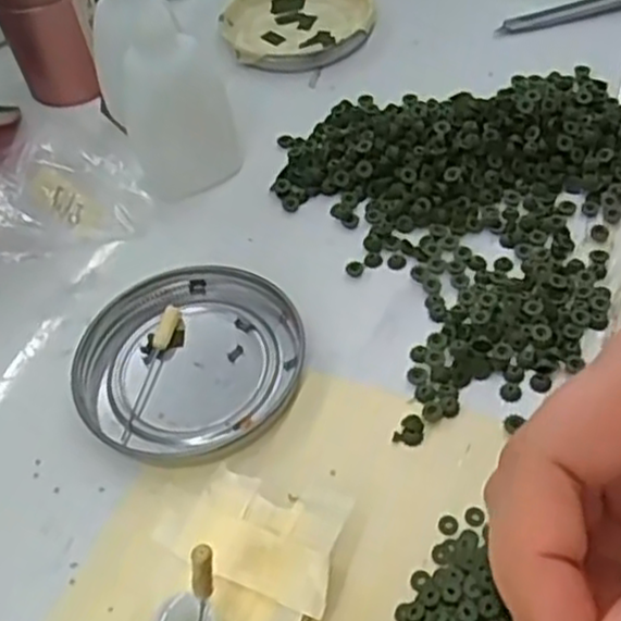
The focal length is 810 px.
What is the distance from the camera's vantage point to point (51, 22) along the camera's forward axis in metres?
0.37

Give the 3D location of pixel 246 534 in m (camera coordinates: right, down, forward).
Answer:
(-0.017, 0.059, 0.218)

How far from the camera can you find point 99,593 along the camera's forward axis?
24.8 cm

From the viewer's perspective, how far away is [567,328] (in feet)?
0.93

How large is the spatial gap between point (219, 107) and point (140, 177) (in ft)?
0.16

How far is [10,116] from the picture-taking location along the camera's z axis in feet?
1.30

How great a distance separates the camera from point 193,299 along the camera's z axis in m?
0.32

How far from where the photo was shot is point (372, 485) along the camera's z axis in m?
0.26

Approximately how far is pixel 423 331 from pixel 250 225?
3.54 inches

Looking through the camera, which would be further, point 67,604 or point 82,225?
point 82,225

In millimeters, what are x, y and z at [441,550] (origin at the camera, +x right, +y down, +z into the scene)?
(39, 71, 243)

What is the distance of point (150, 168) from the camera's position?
1.118 ft

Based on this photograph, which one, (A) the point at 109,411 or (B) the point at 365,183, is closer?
(A) the point at 109,411

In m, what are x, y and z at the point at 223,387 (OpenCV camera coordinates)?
(-0.030, 0.027, 0.288)

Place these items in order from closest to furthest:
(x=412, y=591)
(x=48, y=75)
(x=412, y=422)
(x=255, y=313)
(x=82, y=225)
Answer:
1. (x=412, y=591)
2. (x=412, y=422)
3. (x=255, y=313)
4. (x=82, y=225)
5. (x=48, y=75)

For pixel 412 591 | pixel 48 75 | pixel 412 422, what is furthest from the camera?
pixel 48 75

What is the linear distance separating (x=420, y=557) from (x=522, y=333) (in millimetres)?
87

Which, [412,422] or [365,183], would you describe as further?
[365,183]

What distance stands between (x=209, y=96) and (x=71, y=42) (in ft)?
0.33

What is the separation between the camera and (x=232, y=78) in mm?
397

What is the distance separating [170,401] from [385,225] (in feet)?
0.36

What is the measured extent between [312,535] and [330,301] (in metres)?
0.11

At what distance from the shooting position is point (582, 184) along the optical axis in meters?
0.32
